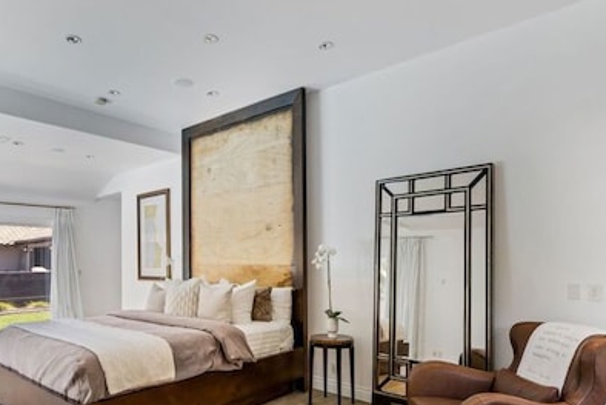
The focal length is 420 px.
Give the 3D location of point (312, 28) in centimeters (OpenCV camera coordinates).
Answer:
(5, -125, 326)

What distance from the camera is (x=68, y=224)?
274 inches

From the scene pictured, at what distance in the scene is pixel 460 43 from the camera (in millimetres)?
3578

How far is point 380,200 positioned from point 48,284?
6150 mm

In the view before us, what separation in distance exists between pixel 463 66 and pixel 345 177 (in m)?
1.29

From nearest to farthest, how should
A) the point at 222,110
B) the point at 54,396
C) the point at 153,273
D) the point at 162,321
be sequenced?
the point at 54,396 < the point at 162,321 < the point at 222,110 < the point at 153,273

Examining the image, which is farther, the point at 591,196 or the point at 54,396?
the point at 591,196

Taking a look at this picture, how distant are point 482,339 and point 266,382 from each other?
5.90ft

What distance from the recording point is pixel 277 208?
4365mm

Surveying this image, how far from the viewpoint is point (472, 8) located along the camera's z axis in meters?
3.13

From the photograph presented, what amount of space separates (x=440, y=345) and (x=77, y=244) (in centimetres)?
642

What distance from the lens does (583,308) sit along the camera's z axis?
2853 millimetres

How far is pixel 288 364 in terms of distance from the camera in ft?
12.4

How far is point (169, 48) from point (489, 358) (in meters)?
3.40

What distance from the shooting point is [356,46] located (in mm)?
3562

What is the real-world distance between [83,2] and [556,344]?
363 centimetres

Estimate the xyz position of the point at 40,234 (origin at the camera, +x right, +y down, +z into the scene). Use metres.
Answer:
(-4.62, 0.58, 6.91)

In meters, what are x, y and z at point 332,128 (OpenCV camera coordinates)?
(0.27, -0.69, 4.20)

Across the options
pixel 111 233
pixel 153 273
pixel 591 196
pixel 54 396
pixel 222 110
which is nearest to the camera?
pixel 54 396

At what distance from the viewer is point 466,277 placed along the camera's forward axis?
324 cm

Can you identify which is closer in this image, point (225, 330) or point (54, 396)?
point (54, 396)

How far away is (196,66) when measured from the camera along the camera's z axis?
12.3 ft

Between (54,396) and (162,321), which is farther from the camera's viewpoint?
(162,321)
